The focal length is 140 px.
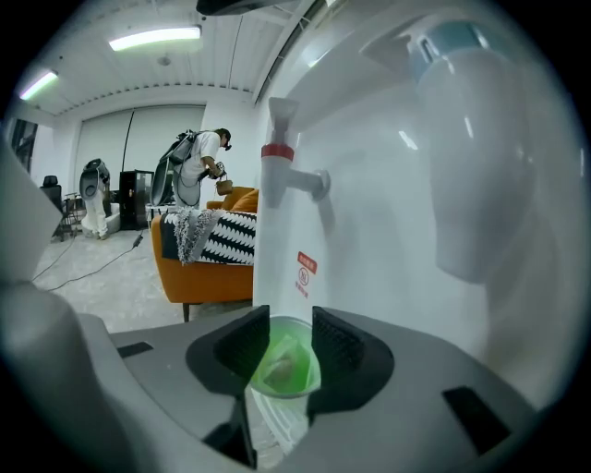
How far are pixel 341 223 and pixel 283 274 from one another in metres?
0.11

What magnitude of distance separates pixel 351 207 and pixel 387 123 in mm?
58

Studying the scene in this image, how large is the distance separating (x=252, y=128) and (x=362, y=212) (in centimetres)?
308.8

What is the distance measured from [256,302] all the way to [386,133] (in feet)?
0.81

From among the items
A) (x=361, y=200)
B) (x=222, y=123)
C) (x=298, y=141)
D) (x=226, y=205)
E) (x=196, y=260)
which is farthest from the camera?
(x=222, y=123)

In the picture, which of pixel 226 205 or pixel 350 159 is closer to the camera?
pixel 350 159

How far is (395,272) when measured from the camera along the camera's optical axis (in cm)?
6.2

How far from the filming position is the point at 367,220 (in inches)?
3.08

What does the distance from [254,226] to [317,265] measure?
0.45 meters

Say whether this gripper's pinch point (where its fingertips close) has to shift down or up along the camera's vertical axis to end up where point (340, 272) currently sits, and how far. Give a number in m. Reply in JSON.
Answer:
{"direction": "up", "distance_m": 0.029}

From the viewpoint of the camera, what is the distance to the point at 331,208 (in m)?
0.11

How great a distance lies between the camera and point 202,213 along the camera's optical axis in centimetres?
45.8

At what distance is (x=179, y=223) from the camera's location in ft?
1.35

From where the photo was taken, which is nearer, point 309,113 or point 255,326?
point 255,326

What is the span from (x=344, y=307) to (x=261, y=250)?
127 mm

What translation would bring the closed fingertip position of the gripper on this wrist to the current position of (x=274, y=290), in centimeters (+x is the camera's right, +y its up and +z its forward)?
(-1.8, -2.1, 8.6)

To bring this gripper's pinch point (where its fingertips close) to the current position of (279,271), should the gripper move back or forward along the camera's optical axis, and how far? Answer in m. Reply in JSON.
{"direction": "forward", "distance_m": 0.077}

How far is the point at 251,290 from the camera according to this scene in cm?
61.2

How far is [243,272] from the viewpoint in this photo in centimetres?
55.4

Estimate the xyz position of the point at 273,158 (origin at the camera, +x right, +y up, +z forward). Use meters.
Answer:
(-0.013, 0.056, 0.088)

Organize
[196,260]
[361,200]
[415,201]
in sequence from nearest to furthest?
[415,201], [361,200], [196,260]

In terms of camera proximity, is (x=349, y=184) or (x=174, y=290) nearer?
(x=349, y=184)

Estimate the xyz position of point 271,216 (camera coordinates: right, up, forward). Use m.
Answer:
(-0.026, 0.028, 0.170)

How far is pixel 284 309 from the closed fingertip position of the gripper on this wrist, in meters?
0.08

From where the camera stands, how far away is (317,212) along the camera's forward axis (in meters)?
0.12

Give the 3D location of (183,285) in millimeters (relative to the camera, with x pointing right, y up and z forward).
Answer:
(-446, -188, 472)

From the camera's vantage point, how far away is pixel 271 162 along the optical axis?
0.09 meters
